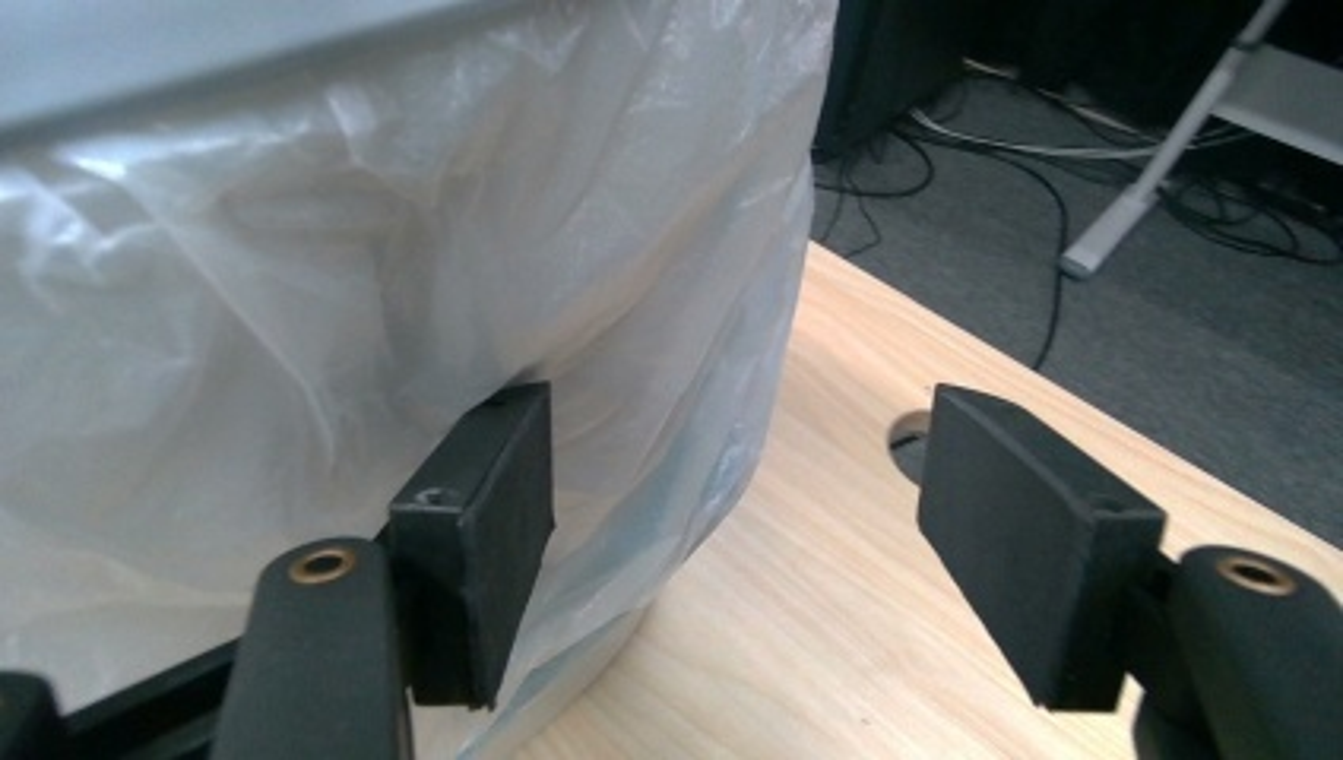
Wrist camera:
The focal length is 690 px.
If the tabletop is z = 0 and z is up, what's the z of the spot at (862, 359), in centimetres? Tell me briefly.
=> Its height is 0.0cm.
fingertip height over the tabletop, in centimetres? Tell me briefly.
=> The tips are 17.9cm up.
